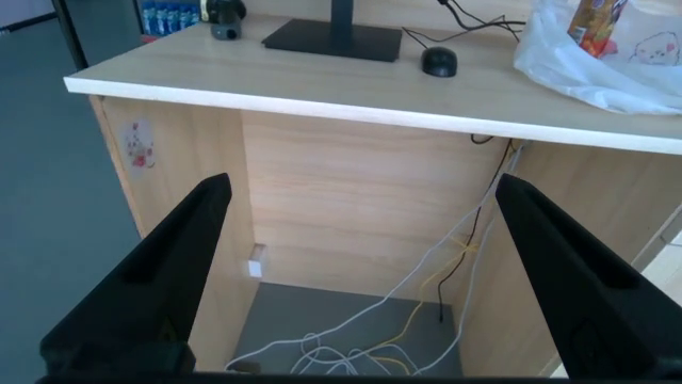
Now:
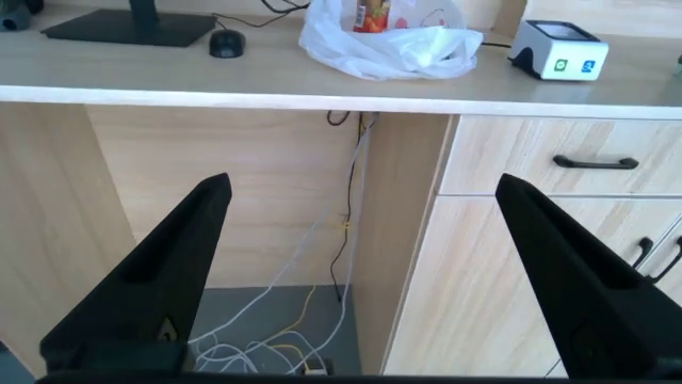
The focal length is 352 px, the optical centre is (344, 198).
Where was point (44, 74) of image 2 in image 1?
[295, 87]
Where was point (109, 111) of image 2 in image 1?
[262, 113]
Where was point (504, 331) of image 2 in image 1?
out of view
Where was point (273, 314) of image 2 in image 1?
[374, 324]
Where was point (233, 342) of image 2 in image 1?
[337, 347]
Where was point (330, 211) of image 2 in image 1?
[451, 229]
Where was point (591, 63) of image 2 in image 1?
out of view
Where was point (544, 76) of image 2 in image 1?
out of view
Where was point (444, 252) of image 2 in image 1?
hidden
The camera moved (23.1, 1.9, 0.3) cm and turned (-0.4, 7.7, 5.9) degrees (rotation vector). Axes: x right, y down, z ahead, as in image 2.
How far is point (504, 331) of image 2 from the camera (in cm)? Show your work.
Same point in image 1: out of view, so can't triangulate
Depth by eye ≈ 77.7 cm
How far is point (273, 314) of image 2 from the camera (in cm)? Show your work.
Same point in image 1: (374, 324)
Lens distortion: small
Without the rotation = (374, 324) rotated by (0.4, -7.7, -5.9) degrees = (339, 319)
Disparity in x = 339 - 273 = 66 px
Pixels from centre = 339 - 344 = -5 px
Depth = (focal length * move right - pixels from centre * move ahead) / disparity = (352 * 23.1 - (-5) * 0.3) / 66 = (8131.2 - (-1.5)) / 66 = 8132.7 / 66 = 123.2 cm
